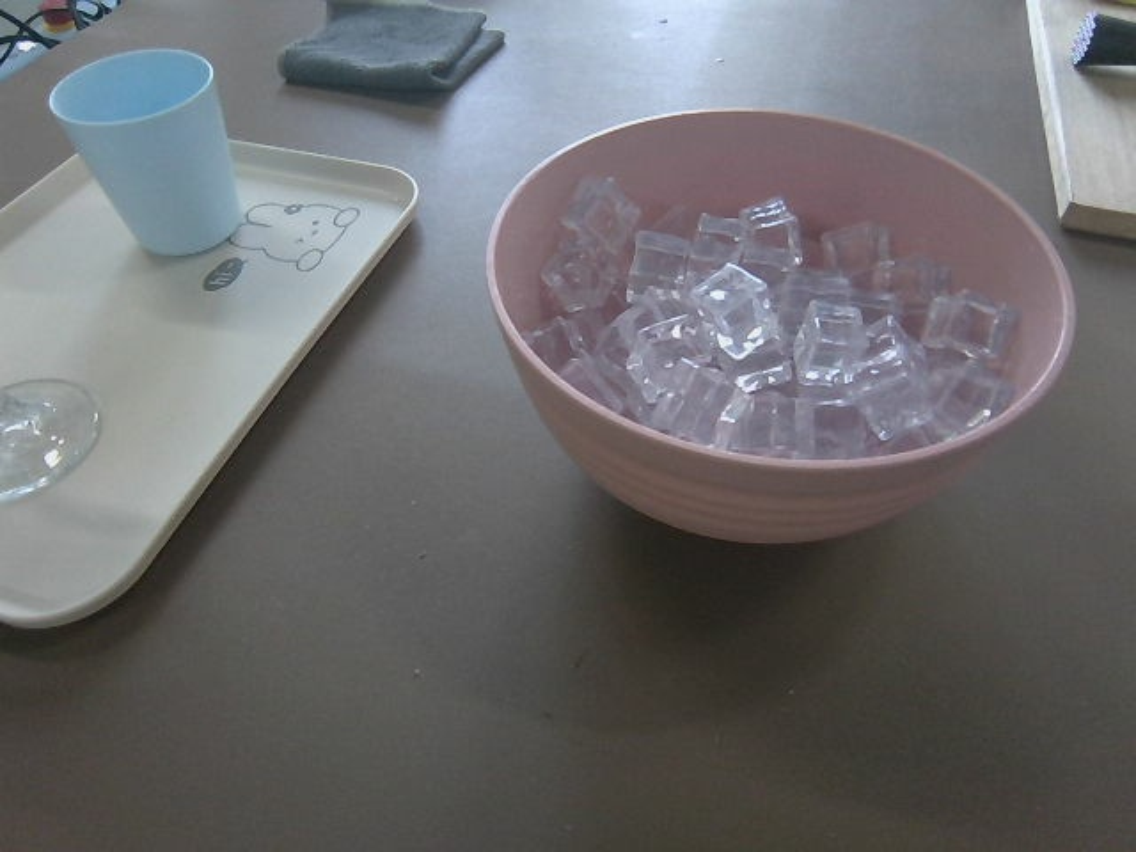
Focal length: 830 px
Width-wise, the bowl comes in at 180 millimetres.
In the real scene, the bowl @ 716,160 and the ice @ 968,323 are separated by 126 millimetres, point to point.
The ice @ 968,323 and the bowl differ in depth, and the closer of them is the ice.
